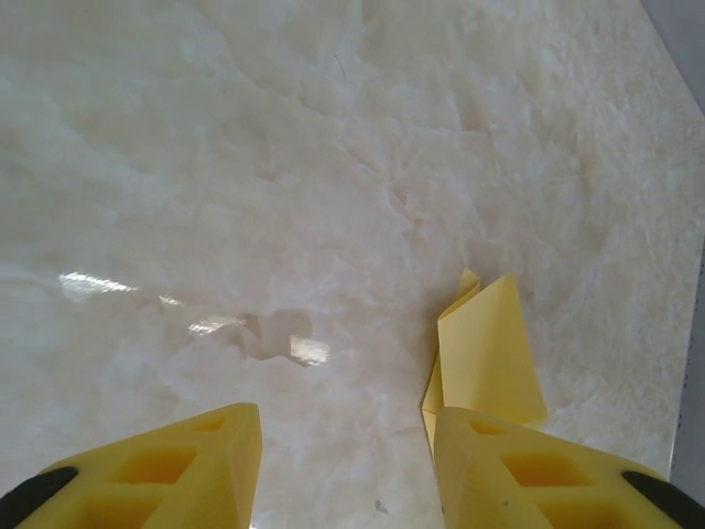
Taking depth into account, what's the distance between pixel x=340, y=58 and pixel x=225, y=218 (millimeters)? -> approx 107 millimeters
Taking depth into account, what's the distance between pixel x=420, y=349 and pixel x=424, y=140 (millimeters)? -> approx 129 millimeters
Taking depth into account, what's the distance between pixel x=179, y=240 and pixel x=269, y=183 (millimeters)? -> approx 50 millimeters
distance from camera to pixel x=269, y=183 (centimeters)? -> Depth: 20.6 centimeters.
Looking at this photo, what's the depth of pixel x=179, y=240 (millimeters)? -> It's 183 millimeters away.
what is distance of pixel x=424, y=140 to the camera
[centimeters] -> It's about 26.5 centimeters away.
